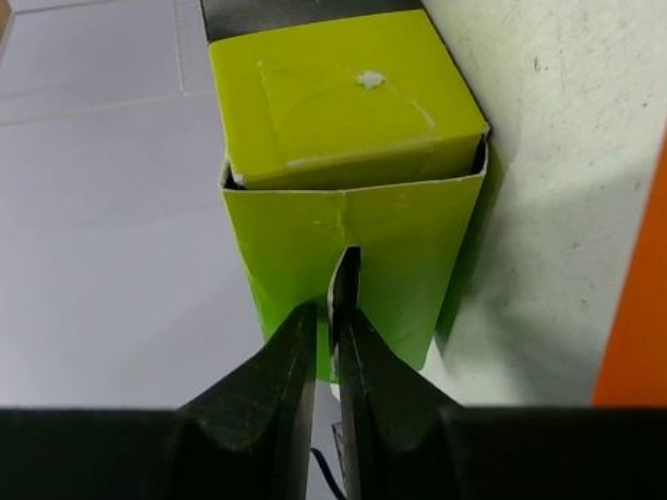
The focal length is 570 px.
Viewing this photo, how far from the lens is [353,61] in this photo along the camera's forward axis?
0.133 metres

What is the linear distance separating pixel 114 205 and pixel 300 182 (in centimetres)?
63.4

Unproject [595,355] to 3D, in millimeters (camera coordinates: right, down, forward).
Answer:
(47, 19, 102)

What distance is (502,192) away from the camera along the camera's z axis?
12.3 cm

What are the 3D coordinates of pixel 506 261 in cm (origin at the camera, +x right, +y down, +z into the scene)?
(3.9, 0.3, 12.8)

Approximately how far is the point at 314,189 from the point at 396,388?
0.048m

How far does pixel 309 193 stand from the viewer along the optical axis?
115 millimetres

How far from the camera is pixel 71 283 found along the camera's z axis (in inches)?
26.41

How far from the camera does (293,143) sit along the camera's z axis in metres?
0.118

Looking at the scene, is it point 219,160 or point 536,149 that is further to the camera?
point 219,160

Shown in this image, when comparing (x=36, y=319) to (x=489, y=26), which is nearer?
(x=489, y=26)

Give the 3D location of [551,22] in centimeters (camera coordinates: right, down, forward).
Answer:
(3.6, -3.7, 9.2)

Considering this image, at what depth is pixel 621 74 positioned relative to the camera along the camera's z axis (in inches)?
3.10

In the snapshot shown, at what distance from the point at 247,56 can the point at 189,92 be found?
637 mm

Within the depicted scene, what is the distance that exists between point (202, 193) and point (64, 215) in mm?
168

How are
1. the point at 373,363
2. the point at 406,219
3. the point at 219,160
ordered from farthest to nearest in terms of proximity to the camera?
1. the point at 219,160
2. the point at 406,219
3. the point at 373,363

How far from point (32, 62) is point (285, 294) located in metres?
0.721

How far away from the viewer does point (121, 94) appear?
2.358ft

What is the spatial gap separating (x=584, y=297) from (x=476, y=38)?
2.28 inches

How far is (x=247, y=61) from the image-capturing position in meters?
0.134

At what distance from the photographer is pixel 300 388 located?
105 millimetres

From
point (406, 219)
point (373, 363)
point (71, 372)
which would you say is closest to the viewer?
point (373, 363)

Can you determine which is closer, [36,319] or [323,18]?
[323,18]
